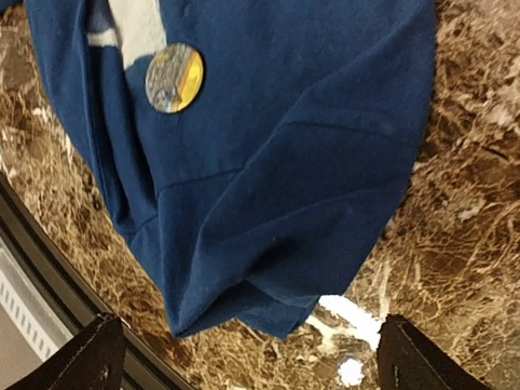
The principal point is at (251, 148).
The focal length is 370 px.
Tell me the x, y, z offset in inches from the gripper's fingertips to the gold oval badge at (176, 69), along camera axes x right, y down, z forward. (-1.8, -3.9, 5.0)
